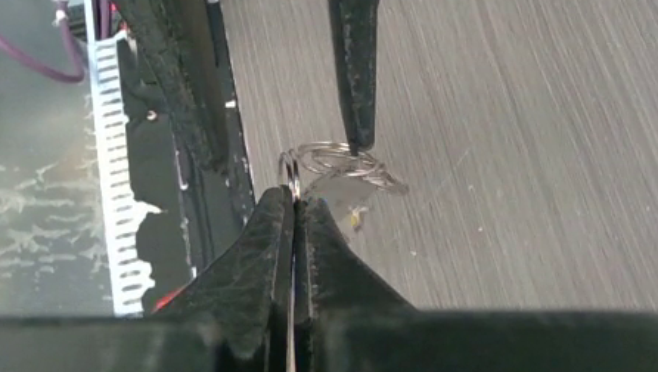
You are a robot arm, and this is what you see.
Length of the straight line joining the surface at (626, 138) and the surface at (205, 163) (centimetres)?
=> 46.6 centimetres.
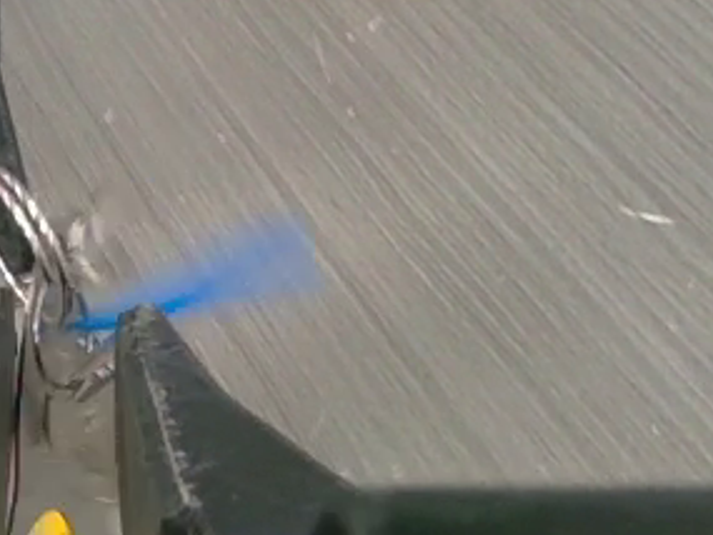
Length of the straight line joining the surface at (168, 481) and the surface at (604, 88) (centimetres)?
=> 57.3 centimetres.
